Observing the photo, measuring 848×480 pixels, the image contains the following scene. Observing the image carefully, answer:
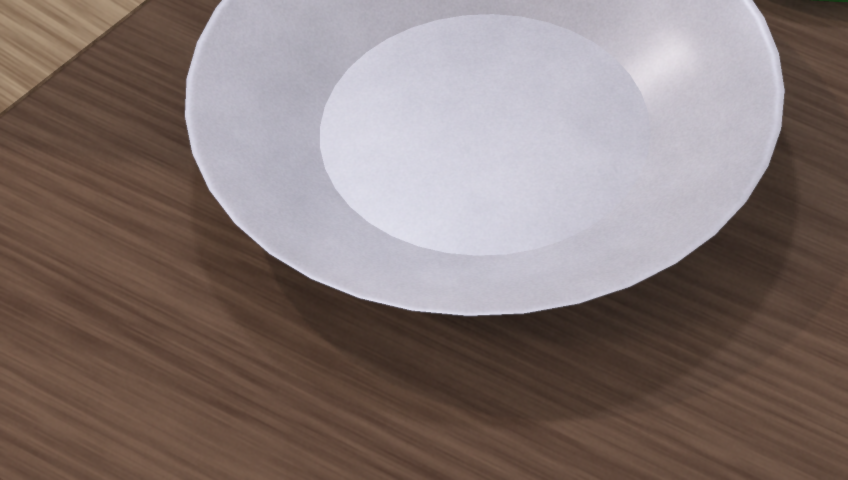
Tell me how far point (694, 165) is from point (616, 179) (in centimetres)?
2.2

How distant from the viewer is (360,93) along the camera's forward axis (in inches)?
30.43

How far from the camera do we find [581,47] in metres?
0.782

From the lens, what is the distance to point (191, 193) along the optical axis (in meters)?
0.756

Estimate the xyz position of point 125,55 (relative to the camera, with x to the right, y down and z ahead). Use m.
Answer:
(-0.086, -0.053, 0.792)

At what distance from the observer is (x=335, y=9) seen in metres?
0.785

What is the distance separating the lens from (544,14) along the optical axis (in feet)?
2.591

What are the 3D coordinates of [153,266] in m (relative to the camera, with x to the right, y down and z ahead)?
(-0.072, 0.007, 0.739)

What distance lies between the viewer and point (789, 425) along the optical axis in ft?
2.285

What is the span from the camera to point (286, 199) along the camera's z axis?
73.6 centimetres

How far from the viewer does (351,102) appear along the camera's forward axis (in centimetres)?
77.1

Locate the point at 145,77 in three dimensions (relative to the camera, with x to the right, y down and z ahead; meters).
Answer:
(-0.079, -0.046, 0.786)

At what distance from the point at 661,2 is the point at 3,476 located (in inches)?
9.06

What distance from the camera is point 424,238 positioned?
0.737 meters

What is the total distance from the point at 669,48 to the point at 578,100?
0.098 feet

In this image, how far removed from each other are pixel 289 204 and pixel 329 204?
0.042 feet

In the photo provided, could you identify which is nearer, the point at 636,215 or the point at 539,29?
the point at 636,215

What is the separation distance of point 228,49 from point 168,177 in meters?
0.039

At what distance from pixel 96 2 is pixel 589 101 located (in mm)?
150
